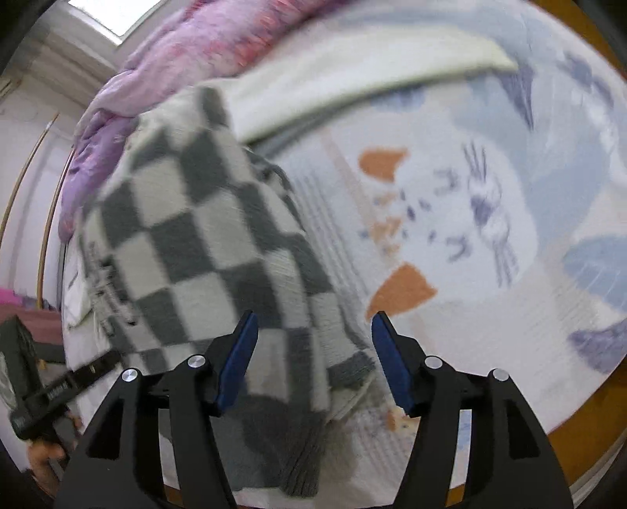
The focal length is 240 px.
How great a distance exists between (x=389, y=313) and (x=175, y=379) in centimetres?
17.7

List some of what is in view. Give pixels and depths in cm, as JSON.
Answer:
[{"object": "printed sheet", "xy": [490, 219], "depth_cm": 18.0}]

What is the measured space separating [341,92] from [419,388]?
31.9 centimetres

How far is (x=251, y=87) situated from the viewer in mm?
346

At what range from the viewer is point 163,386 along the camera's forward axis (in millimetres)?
63

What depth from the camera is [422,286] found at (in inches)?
7.63

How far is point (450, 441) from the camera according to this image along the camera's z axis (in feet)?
0.132

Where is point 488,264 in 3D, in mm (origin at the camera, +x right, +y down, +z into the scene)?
(155, 6, 174)

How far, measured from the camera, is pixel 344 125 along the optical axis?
258 mm

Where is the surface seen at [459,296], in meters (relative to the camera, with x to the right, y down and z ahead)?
(0.125, 0.033, 0.179)

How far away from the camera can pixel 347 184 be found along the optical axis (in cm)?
24.0

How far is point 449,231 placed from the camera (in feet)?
0.634

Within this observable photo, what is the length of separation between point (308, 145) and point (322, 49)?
21.9 cm

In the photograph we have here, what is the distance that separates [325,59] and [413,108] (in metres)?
0.181

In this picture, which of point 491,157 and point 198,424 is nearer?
point 198,424

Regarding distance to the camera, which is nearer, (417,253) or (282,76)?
(417,253)

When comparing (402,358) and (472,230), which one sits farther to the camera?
(472,230)

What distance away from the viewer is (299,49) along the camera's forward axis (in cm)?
34.6
